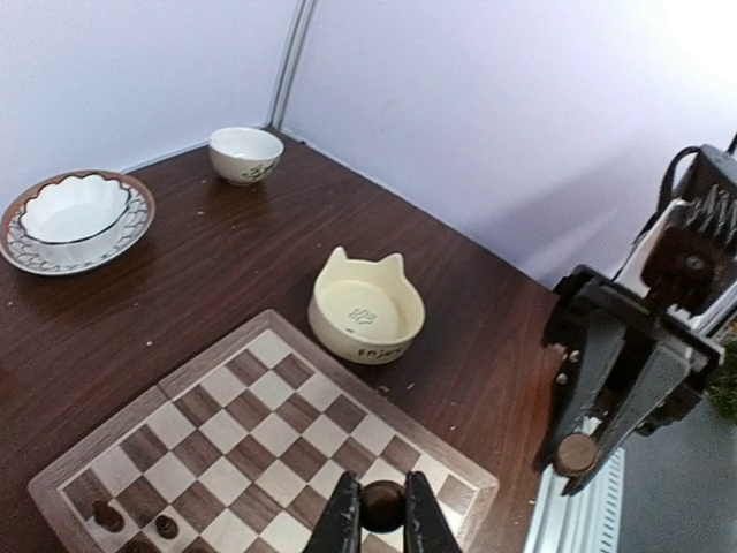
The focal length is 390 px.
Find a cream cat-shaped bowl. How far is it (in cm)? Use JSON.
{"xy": [366, 311], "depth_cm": 45.0}
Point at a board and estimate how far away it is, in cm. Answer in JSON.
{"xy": [236, 448], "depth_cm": 27.1}
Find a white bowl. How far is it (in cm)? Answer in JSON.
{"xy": [238, 144], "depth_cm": 58.1}
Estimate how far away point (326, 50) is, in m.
0.692
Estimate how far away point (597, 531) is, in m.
0.327
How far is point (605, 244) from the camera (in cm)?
63.0
